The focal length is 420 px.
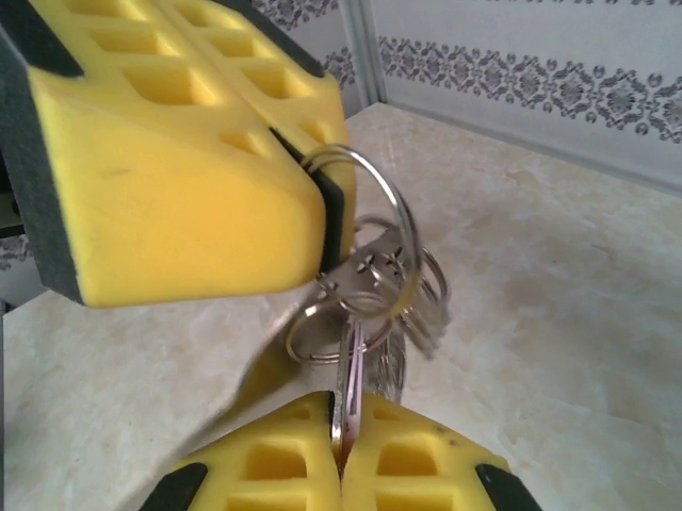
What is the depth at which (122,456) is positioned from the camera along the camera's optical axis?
38.3 centimetres

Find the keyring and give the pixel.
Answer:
(396, 208)

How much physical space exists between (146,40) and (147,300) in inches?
1.62

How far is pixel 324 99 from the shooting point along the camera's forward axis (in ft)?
0.241

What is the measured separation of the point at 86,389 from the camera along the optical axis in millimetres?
453

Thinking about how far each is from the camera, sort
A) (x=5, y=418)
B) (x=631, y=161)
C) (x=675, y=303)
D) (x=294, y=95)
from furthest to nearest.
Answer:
(x=631, y=161) → (x=5, y=418) → (x=675, y=303) → (x=294, y=95)

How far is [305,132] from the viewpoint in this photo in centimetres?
6.4

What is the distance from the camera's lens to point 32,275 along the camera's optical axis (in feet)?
2.084

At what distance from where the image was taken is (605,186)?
1.574 feet

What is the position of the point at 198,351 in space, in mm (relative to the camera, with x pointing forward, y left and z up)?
(454, 155, -100)

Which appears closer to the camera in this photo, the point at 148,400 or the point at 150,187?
the point at 150,187

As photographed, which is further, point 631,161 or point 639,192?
point 631,161

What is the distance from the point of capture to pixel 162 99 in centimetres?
6.2

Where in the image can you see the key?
[351, 373]

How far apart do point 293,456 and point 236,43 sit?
0.247ft

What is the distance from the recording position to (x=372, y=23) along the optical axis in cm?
73.9

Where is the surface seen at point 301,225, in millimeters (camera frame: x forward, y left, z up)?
(56, 5, 5)

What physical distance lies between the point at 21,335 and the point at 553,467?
0.630 metres

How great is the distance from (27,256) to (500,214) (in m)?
0.669
